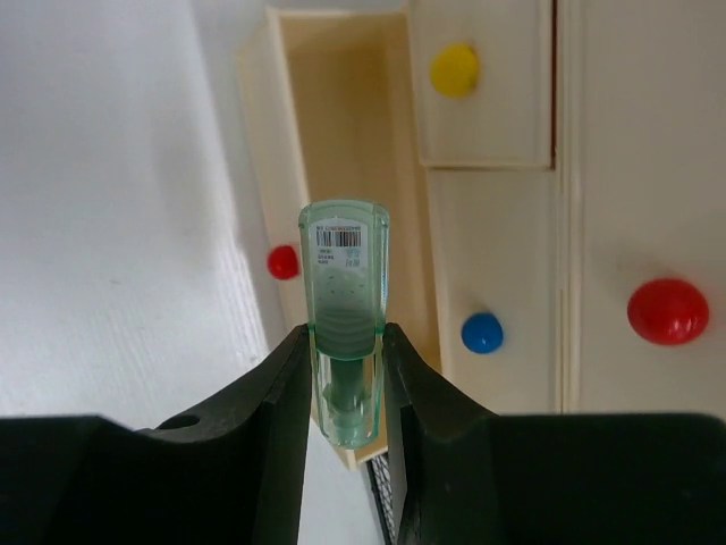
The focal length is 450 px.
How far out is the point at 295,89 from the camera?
0.850 feet

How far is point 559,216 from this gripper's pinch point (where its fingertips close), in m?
0.082

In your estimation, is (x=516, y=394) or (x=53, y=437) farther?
(x=516, y=394)

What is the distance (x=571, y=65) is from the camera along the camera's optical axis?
0.135 meters

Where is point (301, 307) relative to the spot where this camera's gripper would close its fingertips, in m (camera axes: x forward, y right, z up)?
(0.111, -0.032, 0.001)

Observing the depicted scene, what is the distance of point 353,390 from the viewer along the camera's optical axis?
0.142 metres

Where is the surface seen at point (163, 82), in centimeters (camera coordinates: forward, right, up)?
(23.0, -10.4, 10.0)

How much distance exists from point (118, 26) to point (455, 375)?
245 mm

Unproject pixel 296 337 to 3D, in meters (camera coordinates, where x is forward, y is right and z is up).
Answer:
(0.129, -0.020, -0.018)

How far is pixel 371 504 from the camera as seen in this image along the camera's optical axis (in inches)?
14.05

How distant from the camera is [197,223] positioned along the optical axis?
25.2 centimetres

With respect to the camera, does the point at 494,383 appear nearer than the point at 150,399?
Yes

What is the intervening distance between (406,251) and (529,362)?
0.469ft

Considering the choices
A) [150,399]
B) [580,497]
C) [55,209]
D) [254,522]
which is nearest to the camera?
[580,497]

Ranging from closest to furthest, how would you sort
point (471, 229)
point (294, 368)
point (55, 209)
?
point (294, 368), point (471, 229), point (55, 209)

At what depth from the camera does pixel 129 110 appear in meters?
0.226

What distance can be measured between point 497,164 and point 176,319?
0.195 m

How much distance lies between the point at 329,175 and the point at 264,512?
9.06 inches

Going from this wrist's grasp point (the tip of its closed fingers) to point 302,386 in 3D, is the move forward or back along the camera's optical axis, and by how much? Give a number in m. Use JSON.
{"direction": "back", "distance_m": 0.037}

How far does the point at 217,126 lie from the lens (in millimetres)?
246

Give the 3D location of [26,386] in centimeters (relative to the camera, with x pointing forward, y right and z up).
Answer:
(23.2, -17.7, -5.8)

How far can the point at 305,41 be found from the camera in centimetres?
21.3

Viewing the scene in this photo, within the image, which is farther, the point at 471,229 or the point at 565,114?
the point at 471,229

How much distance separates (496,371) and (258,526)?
16.1cm

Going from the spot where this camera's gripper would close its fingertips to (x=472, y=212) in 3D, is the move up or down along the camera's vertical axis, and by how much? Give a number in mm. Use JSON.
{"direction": "up", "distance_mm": 47}

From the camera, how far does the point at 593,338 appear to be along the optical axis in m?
0.155
